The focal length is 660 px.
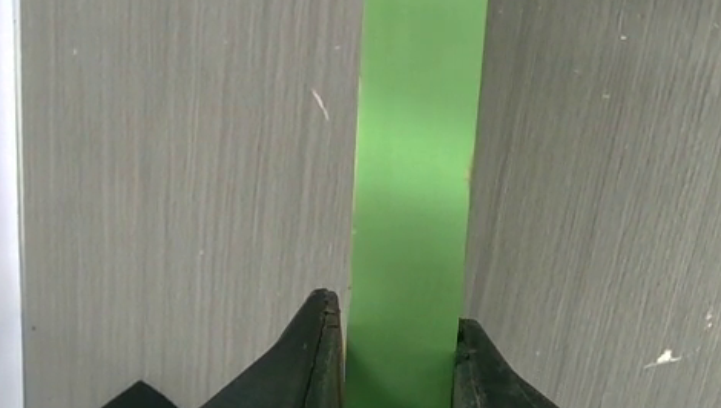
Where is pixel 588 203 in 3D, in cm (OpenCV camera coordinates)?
(14.4, 0.0, 40.6)

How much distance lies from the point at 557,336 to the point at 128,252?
0.39m

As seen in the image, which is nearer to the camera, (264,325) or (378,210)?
(378,210)

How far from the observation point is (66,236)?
659mm

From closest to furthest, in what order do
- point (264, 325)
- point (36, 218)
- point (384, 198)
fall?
point (384, 198), point (264, 325), point (36, 218)

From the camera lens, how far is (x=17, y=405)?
74.1cm

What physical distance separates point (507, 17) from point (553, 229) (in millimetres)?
137

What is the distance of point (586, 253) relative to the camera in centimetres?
41.2

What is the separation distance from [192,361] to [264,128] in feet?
0.76

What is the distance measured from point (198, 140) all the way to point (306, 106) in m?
0.11

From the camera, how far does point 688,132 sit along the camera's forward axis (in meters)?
0.37

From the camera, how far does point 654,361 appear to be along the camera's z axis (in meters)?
0.40

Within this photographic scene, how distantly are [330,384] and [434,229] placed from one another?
31 millimetres

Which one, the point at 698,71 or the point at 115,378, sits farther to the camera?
the point at 115,378

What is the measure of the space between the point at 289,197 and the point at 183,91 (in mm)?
128

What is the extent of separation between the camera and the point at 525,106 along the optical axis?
0.42 meters

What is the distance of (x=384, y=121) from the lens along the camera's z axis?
11.1 cm

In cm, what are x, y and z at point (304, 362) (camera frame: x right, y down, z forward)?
(-0.9, 2.6, 10.7)

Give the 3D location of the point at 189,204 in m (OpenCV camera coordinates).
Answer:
(-0.142, 0.002, 0.573)

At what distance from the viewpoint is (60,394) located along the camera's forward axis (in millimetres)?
710

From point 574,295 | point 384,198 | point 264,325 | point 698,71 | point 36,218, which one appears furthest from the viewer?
point 36,218

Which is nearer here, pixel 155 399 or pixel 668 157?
pixel 668 157

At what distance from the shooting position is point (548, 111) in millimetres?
410
